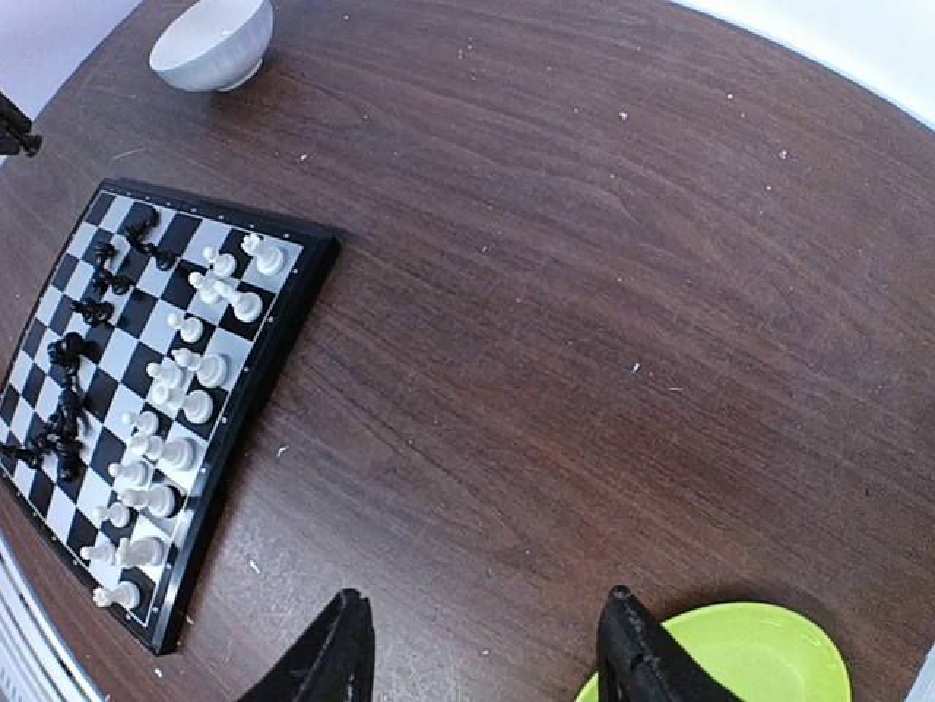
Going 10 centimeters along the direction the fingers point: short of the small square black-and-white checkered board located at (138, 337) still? Yes.
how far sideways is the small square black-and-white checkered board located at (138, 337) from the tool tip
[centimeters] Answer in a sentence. The horizontal offset in the image from the tool tip to the small square black-and-white checkered board located at (138, 337) is 22.9 centimeters to the left.
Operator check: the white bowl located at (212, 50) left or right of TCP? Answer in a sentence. Compared with the jaws, the white bowl located at (212, 50) is off to the left.
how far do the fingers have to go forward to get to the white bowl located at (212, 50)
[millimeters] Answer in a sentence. Measured along the approach axis, the fingertips are short of the white bowl located at (212, 50) by 309 millimeters.
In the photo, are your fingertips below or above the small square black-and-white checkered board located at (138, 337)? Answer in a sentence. In the photo, the fingertips are below the small square black-and-white checkered board located at (138, 337).
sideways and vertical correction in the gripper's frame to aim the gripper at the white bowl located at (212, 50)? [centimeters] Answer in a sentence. The gripper should go 20.9 centimeters to the left and 17.9 centimeters up.
